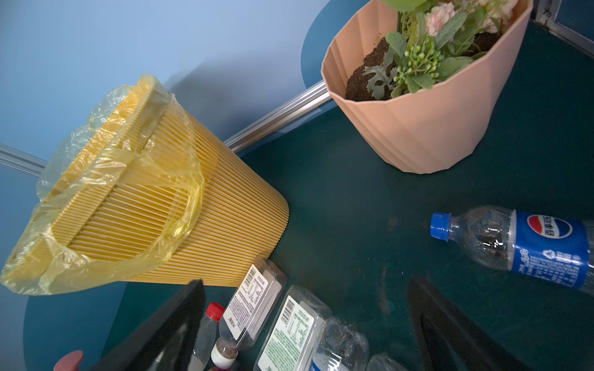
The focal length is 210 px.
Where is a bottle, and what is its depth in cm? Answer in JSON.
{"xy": [535, 245], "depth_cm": 18.5}
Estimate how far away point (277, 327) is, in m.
0.299
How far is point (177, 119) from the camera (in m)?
0.245
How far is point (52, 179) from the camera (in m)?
0.333
